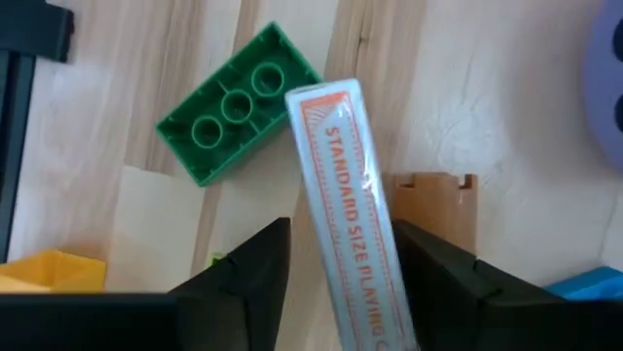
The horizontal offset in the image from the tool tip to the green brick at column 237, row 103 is 4.1 cm to the left.
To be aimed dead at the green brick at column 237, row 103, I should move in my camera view up.
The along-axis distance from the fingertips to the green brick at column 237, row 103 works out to 3.6 cm.
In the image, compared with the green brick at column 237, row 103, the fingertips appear lower.
